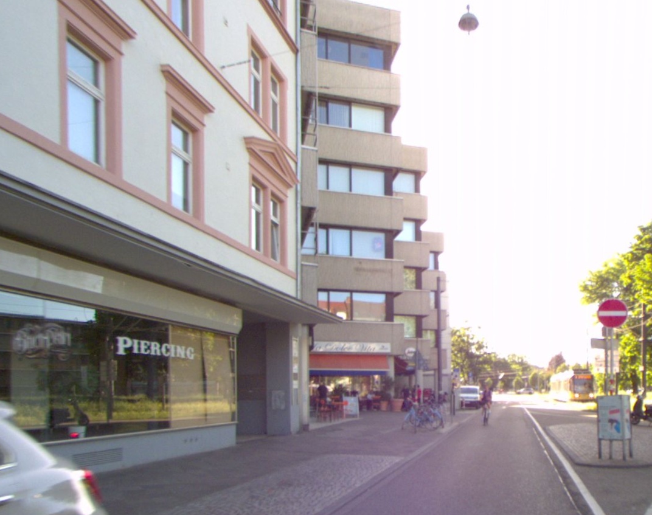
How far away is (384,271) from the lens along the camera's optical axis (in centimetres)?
3507

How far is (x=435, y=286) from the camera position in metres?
55.2

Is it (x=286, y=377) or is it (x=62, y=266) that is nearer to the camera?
(x=62, y=266)

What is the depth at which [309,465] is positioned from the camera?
11.6 metres

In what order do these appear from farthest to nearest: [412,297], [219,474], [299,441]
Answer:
[412,297] → [299,441] → [219,474]

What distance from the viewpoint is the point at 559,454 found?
1148 centimetres

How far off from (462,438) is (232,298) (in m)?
8.63

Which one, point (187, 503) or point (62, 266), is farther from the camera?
point (62, 266)

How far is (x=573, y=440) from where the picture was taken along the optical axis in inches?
564

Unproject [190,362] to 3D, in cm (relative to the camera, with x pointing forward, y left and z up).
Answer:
(1270, 284, -230)

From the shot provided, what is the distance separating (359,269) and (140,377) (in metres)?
23.1

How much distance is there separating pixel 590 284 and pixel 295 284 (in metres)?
43.8

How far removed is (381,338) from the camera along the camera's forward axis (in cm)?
3413

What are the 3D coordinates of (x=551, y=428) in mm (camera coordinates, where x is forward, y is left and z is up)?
(18619, -8275, -6075)

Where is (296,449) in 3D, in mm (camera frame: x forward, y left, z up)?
(14436, 785, -4993)

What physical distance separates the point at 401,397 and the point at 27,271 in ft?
89.0

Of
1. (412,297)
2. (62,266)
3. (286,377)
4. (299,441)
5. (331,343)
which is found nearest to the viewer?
(62,266)

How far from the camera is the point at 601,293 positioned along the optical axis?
4950 centimetres

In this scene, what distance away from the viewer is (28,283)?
8.99m

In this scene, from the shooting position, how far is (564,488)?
7748mm

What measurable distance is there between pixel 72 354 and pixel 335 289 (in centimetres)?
2469

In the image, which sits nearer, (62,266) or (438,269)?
(62,266)

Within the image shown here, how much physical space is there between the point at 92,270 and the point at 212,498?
4310 millimetres
